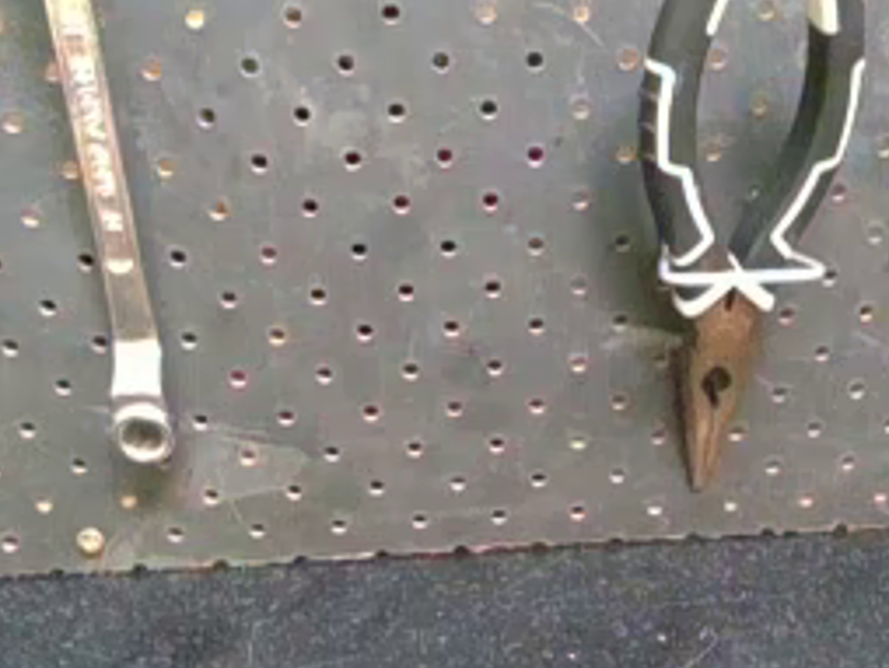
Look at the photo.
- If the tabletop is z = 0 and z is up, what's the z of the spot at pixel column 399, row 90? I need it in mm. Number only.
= 147
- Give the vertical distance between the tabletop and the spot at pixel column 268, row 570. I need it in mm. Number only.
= 0
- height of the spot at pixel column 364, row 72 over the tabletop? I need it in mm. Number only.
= 152
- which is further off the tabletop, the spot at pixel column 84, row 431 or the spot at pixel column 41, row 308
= spot at pixel column 41, row 308
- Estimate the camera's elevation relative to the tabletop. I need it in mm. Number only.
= 231
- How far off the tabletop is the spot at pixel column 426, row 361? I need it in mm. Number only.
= 67
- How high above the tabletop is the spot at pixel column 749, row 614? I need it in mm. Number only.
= 0
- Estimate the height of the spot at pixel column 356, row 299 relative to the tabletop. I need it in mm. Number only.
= 87
